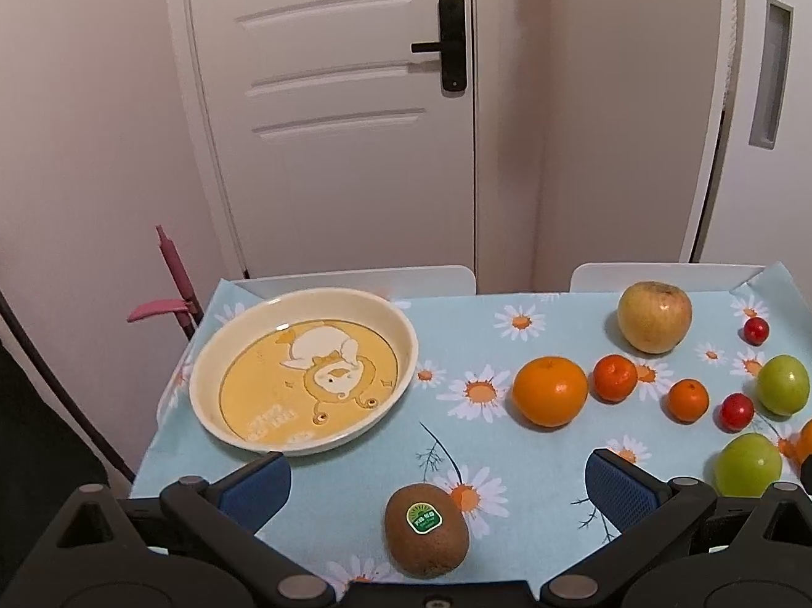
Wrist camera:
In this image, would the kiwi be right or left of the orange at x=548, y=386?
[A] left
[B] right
[A]

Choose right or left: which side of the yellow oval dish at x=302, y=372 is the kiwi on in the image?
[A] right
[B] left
[A]

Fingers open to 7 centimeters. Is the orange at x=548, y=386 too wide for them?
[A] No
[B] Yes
[A]

